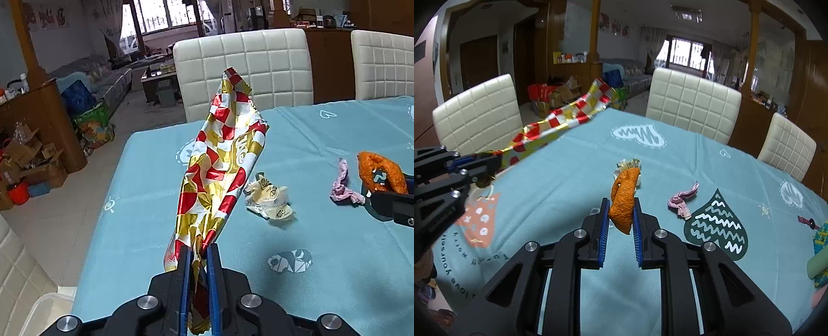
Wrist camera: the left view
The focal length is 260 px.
the surface at column 20, row 49 depth from viewpoint: 69.1 inches
the crumpled pale yellow wrapper at pixel column 269, row 200 distance from viewpoint: 13.0 inches
depth of the surface at column 205, row 239: 4.9 inches
nearer the camera, the surface at column 78, row 62 or the surface at column 276, row 190: the surface at column 276, row 190
camera-to-surface at column 371, row 10 distance: 60.3 inches
depth at the surface at column 201, row 202: 6.0 inches
the crumpled pale yellow wrapper at pixel column 269, row 200 distance from the surface at column 276, row 190: 0.7 inches
